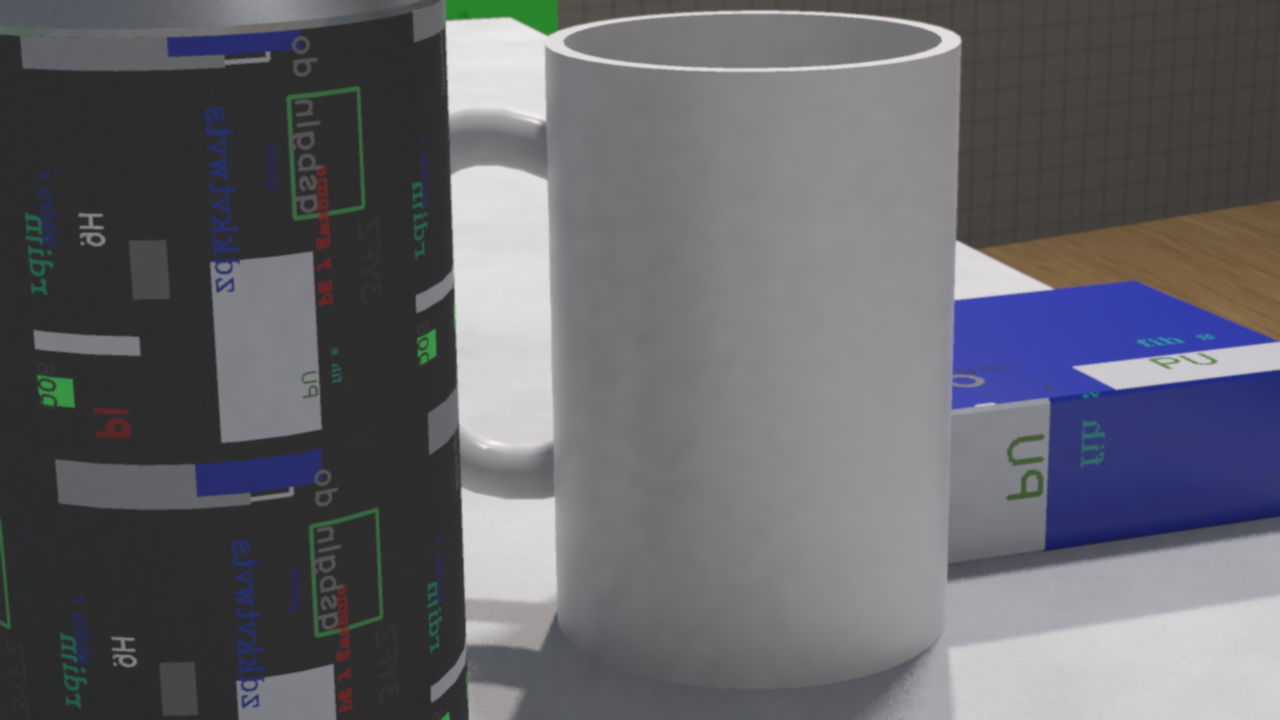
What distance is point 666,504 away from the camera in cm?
37.5

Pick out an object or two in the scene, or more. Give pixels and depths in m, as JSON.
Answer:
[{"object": "mug", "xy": [742, 339], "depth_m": 0.365}]

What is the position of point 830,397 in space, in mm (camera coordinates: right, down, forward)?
(30, 6, 369)

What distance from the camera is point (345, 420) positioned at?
29.1 centimetres

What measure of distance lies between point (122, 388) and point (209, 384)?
0.01 metres

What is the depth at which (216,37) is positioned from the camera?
27.1cm

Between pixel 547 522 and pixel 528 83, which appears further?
pixel 528 83

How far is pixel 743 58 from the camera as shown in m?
0.42

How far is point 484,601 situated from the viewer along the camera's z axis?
0.42 meters

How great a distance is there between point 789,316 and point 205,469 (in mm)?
111

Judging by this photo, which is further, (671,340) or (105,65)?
(671,340)

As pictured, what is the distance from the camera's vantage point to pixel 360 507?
0.968 ft

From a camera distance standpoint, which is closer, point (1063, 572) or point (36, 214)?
point (36, 214)

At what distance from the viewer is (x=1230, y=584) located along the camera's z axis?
42.2cm

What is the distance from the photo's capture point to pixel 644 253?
0.37 m

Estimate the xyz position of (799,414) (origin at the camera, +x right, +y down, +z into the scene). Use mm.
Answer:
(25, 8, 368)

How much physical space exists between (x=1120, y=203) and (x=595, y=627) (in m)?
4.37

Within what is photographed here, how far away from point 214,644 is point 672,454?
10.2cm
